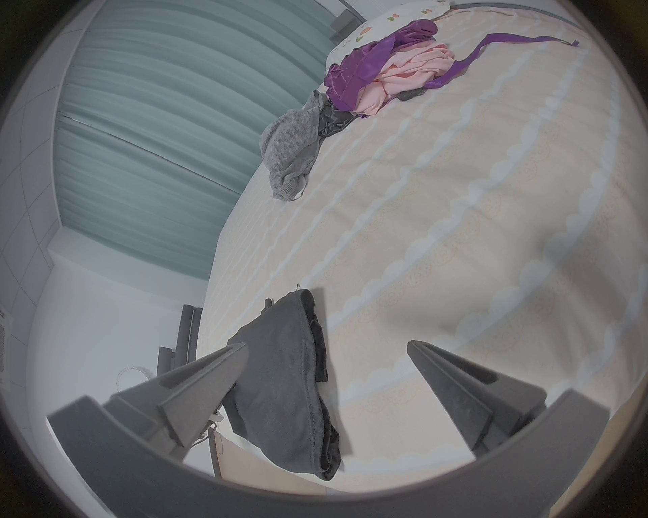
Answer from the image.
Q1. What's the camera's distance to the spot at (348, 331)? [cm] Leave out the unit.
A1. 17.1

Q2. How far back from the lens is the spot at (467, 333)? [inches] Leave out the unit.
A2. 3.7

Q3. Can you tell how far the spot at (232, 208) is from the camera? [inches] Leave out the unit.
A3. 64.9

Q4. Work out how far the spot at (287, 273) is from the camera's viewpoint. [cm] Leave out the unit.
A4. 29.7

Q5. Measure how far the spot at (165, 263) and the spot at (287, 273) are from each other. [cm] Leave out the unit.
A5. 270.7

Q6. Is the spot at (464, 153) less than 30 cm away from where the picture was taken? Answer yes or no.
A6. yes

